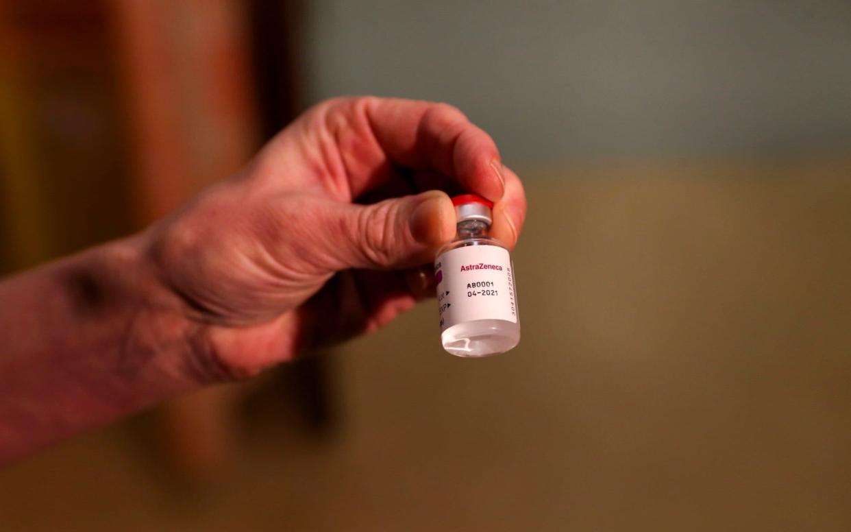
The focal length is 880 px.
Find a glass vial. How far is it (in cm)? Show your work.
Pixel: (477, 286)
Opposite edges: (470, 194), (482, 356)
Apparent size = √((482 − 470)² + (356 − 194)²) = 162 px
True size ≈ 4.8 cm
Distance = focal length × true size / apparent size = 880 × 4.8 / 162 = 26.1 cm
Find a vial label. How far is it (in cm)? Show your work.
Pixel: (475, 285)
Opposite edges: (438, 291), (513, 279)
Apparent size = √((513 − 438)² + (291 − 279)²) = 76 px
True size ≈ 2.2 cm
Distance = focal length × true size / apparent size = 880 × 2.2 / 76 = 25.5 cm
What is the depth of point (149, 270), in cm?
31.2
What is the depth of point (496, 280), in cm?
25.5
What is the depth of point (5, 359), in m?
0.342
